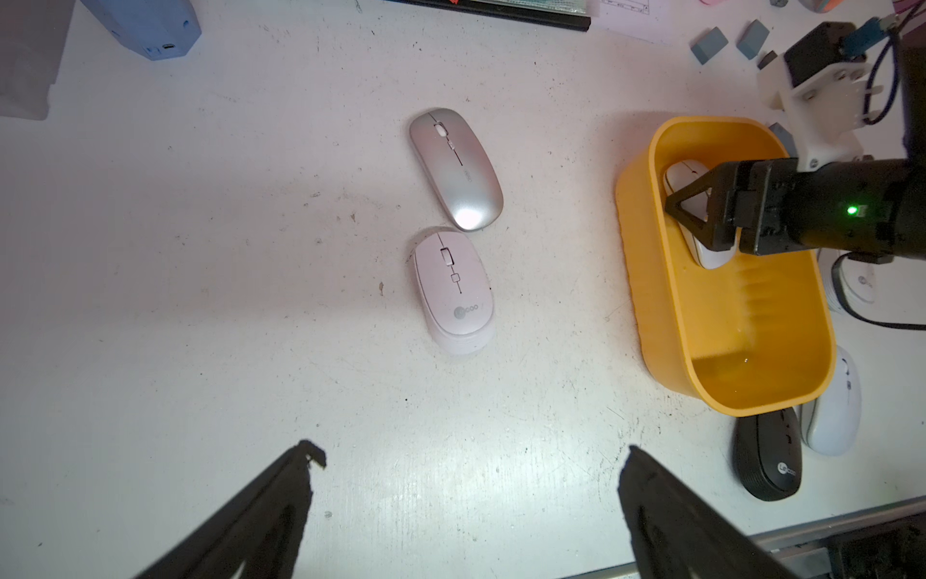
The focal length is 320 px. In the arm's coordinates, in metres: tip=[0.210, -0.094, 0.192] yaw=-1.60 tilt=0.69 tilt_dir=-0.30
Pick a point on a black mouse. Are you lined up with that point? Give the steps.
Black mouse: at (767, 439)
Going straight down, the gripper lands at: (416, 393)
Offset right in the picture: about 0.336 m
Offset up in the picture: about -0.047 m
Picture right, in the arm's axes = (cos(yaw), sin(yaw)) = (cos(-1.60), sin(-1.60)) = (-0.029, -1.000)
Picture up, in the arm's axes = (-sin(yaw), cos(yaw)) = (1.000, -0.029)
Move = offset right * picture right + offset up * picture up = 0.336 * (-0.029, -1.000) + (-0.047) * (1.000, -0.029) = (-0.057, -0.335) m
New position = tip + move = (0.210, -0.094) + (-0.057, -0.335) = (0.153, -0.429) m
Distance to move = sqrt((-0.057)^2 + (-0.335)^2) = 0.340 m
Lined up (within 0.02 m)? 0.340 >= 0.02, so no
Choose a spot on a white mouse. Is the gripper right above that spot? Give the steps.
White mouse: at (455, 288)
Going straight down, the gripper lands at: (416, 393)
Offset right in the picture: about 0.027 m
Offset up in the picture: about 0.079 m
Picture right, in the arm's axes = (cos(yaw), sin(yaw)) = (cos(-1.60), sin(-1.60)) = (-0.029, -1.000)
Picture up, in the arm's axes = (-sin(yaw), cos(yaw)) = (1.000, -0.029)
Move = offset right * picture right + offset up * picture up = 0.027 * (-0.029, -1.000) + 0.079 * (1.000, -0.029) = (0.078, -0.029) m
New position = tip + move = (0.210, -0.094) + (0.078, -0.029) = (0.288, -0.123) m
Distance to move = sqrt(0.078^2 + (-0.029)^2) = 0.083 m
Lined up (within 0.02 m)? 0.083 >= 0.02, so no
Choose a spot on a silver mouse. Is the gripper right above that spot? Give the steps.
Silver mouse: at (451, 153)
Going straight down, the gripper lands at: (416, 393)
Offset right in the picture: about 0.026 m
Offset up in the picture: about 0.197 m
Picture right, in the arm's axes = (cos(yaw), sin(yaw)) = (cos(-1.60), sin(-1.60)) = (-0.029, -1.000)
Picture up, in the arm's axes = (-sin(yaw), cos(yaw)) = (1.000, -0.029)
Move = offset right * picture right + offset up * picture up = 0.026 * (-0.029, -1.000) + 0.197 * (1.000, -0.029) = (0.196, -0.032) m
New position = tip + move = (0.210, -0.094) + (0.196, -0.032) = (0.406, -0.126) m
Distance to move = sqrt(0.196^2 + (-0.032)^2) = 0.199 m
Lined up (within 0.02 m)? 0.199 >= 0.02, so no
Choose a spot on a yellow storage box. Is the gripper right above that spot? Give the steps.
Yellow storage box: at (738, 342)
Going straight down, the gripper lands at: (416, 393)
Offset right in the picture: about 0.336 m
Offset up in the picture: about 0.039 m
Picture right, in the arm's axes = (cos(yaw), sin(yaw)) = (cos(-1.60), sin(-1.60)) = (-0.029, -1.000)
Picture up, in the arm's axes = (-sin(yaw), cos(yaw)) = (1.000, -0.029)
Move = offset right * picture right + offset up * picture up = 0.336 * (-0.029, -1.000) + 0.039 * (1.000, -0.029) = (0.029, -0.337) m
New position = tip + move = (0.210, -0.094) + (0.029, -0.337) = (0.239, -0.431) m
Distance to move = sqrt(0.029^2 + (-0.337)^2) = 0.338 m
Lined up (within 0.02 m)? 0.338 >= 0.02, so no
